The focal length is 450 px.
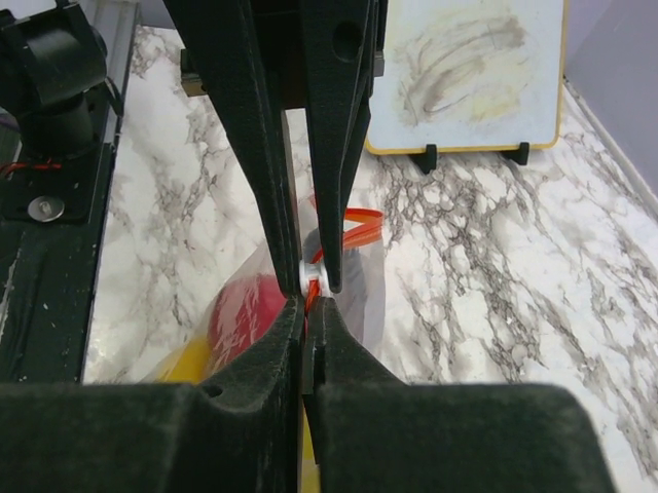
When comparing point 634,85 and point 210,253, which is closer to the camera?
point 210,253

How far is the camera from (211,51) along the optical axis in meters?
0.116

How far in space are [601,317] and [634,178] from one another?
0.300 m

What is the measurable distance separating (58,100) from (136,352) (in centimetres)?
22.0

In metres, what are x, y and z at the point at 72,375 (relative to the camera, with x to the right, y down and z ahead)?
(-0.197, 0.099, 0.340)

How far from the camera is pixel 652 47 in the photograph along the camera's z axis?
0.671 m

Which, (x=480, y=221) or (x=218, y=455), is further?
(x=480, y=221)

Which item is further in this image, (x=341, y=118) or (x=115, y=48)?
(x=115, y=48)

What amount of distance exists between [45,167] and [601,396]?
588 millimetres

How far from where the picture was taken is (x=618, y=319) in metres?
0.496

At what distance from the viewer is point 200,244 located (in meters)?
0.432

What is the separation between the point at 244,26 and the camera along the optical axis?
113mm

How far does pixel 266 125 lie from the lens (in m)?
0.128

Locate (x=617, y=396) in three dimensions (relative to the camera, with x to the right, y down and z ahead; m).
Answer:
(0.288, 0.150, 0.437)

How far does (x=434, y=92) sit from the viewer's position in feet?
1.765

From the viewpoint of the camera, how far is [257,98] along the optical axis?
12.3 cm

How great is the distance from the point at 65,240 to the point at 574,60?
0.872m
